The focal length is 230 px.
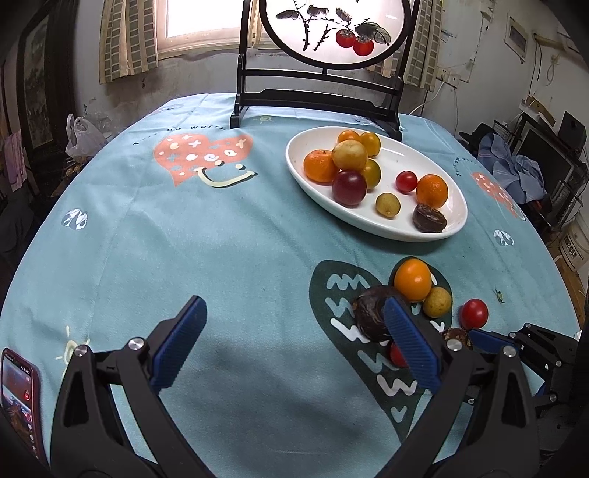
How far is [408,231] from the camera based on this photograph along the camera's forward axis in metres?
0.181

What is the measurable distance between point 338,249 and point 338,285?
3.8cm

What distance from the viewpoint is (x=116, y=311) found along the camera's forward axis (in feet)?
0.438

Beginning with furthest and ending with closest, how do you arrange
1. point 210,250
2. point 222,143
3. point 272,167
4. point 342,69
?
point 342,69
point 222,143
point 272,167
point 210,250

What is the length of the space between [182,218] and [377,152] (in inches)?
11.80

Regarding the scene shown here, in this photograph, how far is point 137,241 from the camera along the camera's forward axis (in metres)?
0.181

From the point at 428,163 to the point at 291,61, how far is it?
2.822ft

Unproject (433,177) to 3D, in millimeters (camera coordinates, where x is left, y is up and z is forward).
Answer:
(-173, 70, 239)

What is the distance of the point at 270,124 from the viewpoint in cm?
39.1

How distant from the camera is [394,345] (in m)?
0.134

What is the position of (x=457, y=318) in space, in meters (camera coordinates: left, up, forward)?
(-0.156, -0.082, 0.164)

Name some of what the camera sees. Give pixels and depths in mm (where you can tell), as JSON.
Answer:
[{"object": "yellow-green fruit", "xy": [437, 302], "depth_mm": 156}, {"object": "dark wooden stand", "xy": [317, 96], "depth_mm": 416}, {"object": "white oval plate", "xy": [392, 158], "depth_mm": 346}, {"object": "phone", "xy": [20, 401]}, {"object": "orange fruit", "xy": [412, 279], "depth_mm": 161}]

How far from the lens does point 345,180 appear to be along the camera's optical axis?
8.74 inches

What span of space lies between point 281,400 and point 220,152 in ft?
1.003

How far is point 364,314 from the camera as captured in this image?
148 millimetres

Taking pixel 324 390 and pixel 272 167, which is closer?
pixel 324 390

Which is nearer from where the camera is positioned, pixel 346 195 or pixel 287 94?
pixel 346 195

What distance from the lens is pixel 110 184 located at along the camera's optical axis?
0.225m
